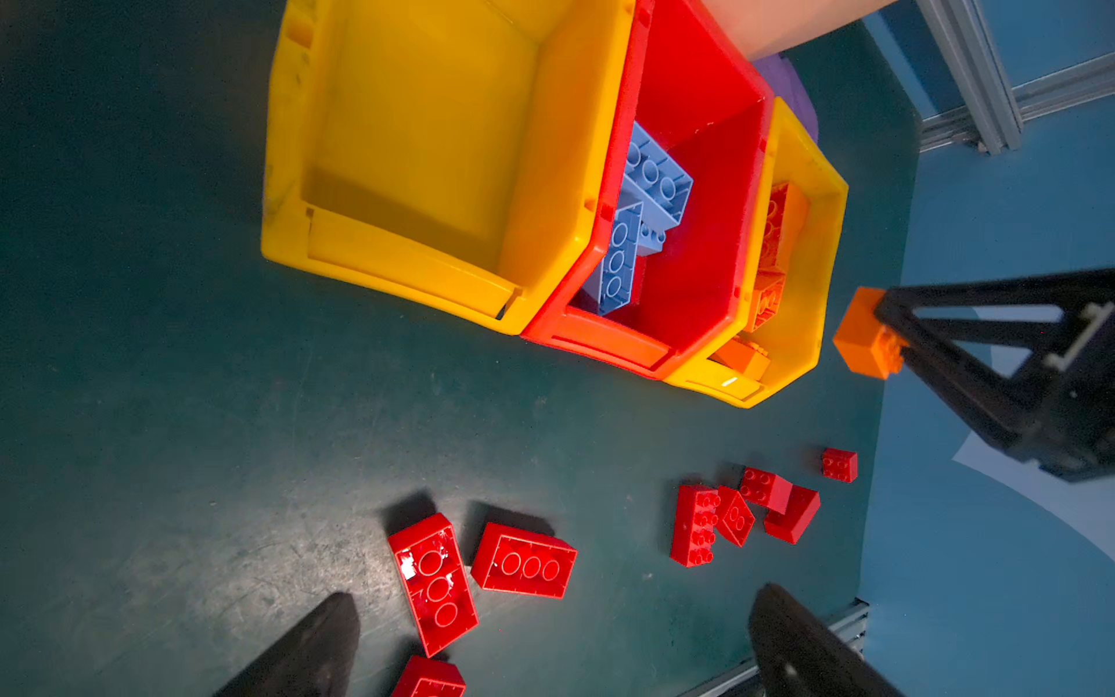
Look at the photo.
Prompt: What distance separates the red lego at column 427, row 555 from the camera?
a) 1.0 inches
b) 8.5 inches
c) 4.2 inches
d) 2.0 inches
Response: b

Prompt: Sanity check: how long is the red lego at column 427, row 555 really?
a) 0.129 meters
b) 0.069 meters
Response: b

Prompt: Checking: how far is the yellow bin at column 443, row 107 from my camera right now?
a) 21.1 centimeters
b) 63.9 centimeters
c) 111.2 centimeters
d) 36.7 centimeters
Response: a

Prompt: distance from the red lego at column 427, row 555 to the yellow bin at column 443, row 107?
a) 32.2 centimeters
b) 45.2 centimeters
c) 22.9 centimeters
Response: c

